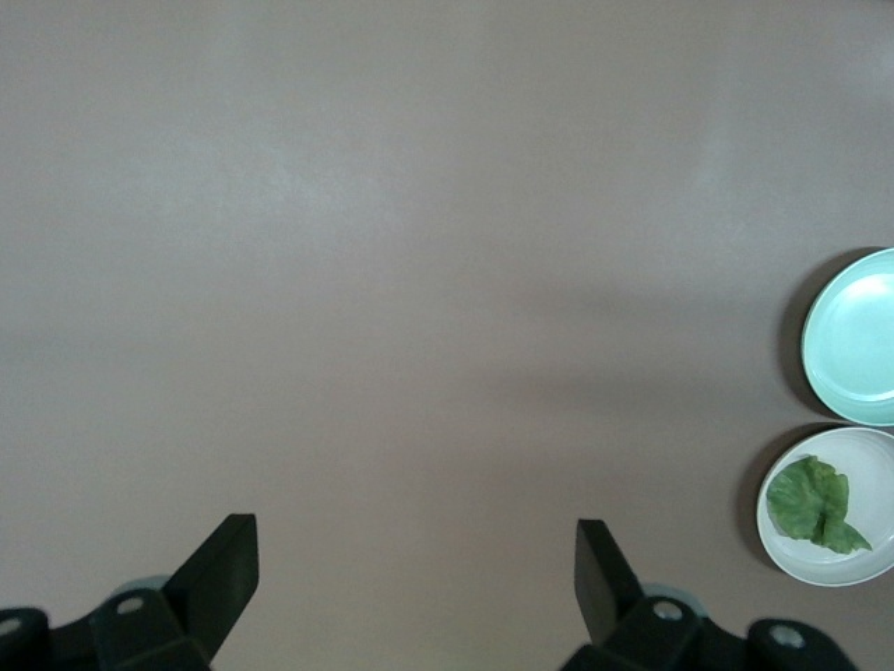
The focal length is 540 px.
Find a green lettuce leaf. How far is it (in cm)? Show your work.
Location: (808, 495)
Endpoints: (796, 462), (826, 546)
Span in the image = sqrt((826 - 796)^2 + (546 - 462)^2) = 89 px
True span: about 10.7 cm
Depth = focal length * true span / span in the image = 540 * 10.7 / 89 = 64.9 cm
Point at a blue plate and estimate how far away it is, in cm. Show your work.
Location: (848, 329)
Endpoints: (847, 269), (847, 418)
Span in the image = 418 - 269 = 149 px
True span: about 16.9 cm
Depth = focal length * true span / span in the image = 540 * 16.9 / 149 = 61.2 cm
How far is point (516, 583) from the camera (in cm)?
66.2
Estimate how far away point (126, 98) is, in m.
0.561
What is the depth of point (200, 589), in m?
0.117
